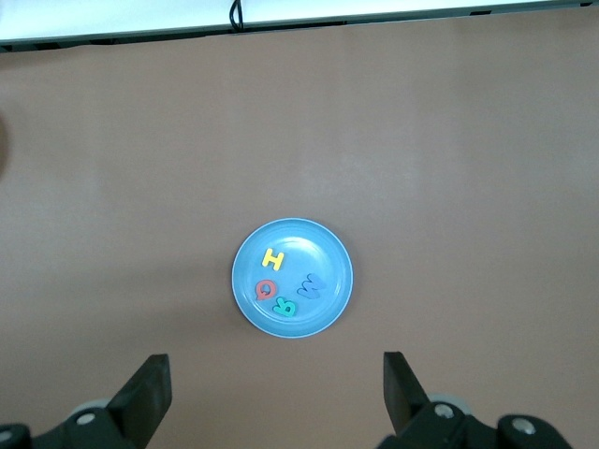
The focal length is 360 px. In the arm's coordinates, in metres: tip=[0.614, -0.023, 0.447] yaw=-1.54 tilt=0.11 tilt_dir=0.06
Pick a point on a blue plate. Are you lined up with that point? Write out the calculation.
Blue plate: at (292, 267)
Going straight down, the gripper lands at: (293, 259)
Offset right in the image: about -0.003 m
Offset up in the image: about -0.014 m
Image right, in the arm's axes = (cos(yaw), sin(yaw)) = (cos(-1.54), sin(-1.54)) = (0.031, -1.000)
Image up, in the arm's axes = (-sin(yaw), cos(yaw)) = (1.000, 0.031)
Move = offset right * image right + offset up * image up = -0.003 * (0.031, -1.000) + (-0.014) * (1.000, 0.031) = (-0.014, 0.003) m
Goal = tip + move = (0.614, -0.023) + (-0.014, 0.003) = (0.600, -0.020) m
Distance to move = sqrt((-0.014)^2 + 0.003^2) = 0.014 m
Lined up (within 0.02 m)? 0.014 < 0.02, so yes
